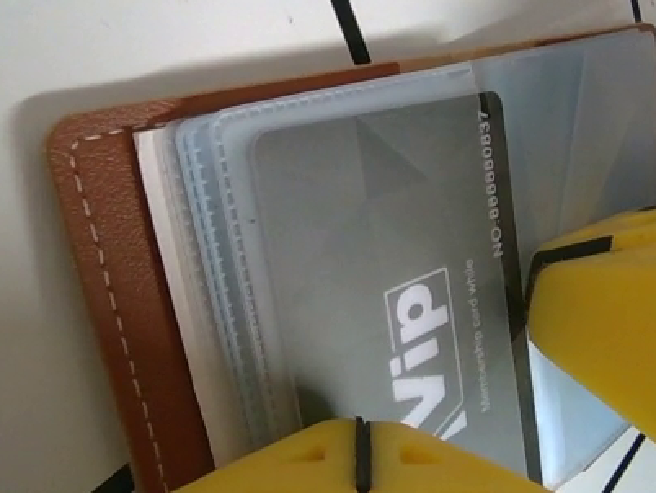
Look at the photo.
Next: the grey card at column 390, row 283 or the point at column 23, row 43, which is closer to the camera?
the point at column 23, row 43
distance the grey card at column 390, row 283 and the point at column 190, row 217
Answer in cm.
3.5 centimeters
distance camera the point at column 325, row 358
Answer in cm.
9.6 centimeters
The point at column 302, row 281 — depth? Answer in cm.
9.3 centimeters
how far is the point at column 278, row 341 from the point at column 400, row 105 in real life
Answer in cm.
4.2 centimeters
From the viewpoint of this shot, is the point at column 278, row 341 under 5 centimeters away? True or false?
false
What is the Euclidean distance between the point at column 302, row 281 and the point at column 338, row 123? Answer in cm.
2.4 centimeters
